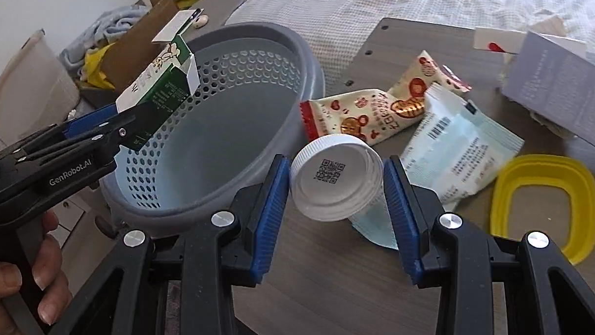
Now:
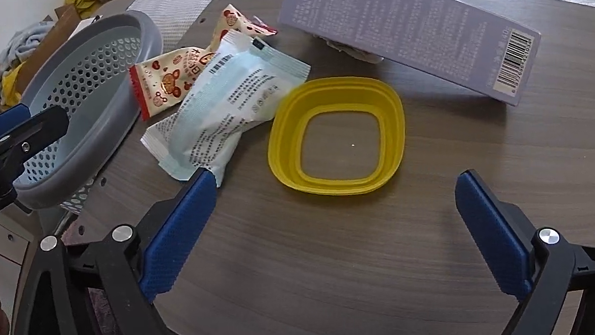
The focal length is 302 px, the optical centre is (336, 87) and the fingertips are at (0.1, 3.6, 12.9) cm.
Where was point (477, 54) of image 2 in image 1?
out of view
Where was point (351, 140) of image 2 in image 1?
[547, 213]
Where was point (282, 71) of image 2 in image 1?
[494, 141]
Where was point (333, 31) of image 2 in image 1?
[556, 114]
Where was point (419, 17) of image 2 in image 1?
out of view
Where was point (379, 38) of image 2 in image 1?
[592, 127]
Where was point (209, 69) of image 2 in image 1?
[427, 131]
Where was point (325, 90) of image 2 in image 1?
[532, 164]
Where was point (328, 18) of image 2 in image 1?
[554, 100]
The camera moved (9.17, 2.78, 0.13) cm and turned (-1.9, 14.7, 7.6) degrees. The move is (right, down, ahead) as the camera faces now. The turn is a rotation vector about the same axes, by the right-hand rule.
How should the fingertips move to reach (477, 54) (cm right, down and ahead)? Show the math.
Same point in image 1: out of view, so can't triangulate
Depth: about 14.7 cm
Right of the camera: about 7.5 cm
Down from the camera: about -1.7 cm
From the fingertips = (right, down, depth) - fingertips = (7.5, -1.7, 14.7) - (0.1, 3.6, 12.9) = (7.4, -5.3, 1.8) cm
Between the fingers? no
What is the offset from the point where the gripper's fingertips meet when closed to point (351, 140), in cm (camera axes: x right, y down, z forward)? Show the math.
Same point in image 1: (547, 213)
Lens distortion: too large to triangulate
Depth: about 17.3 cm
Right of the camera = (x - centre x) * depth / focal length = (351 - 336) * 17.3 / 302 = 0.9 cm
Down from the camera = (y - centre y) * depth / focal length = (140 - 87) * 17.3 / 302 = 3.0 cm
From the fingertips = (right, down, depth) - fingertips = (0.9, 3.0, 17.3) - (0.1, 3.6, 12.9) = (0.8, -0.6, 4.4) cm
Between the fingers? no
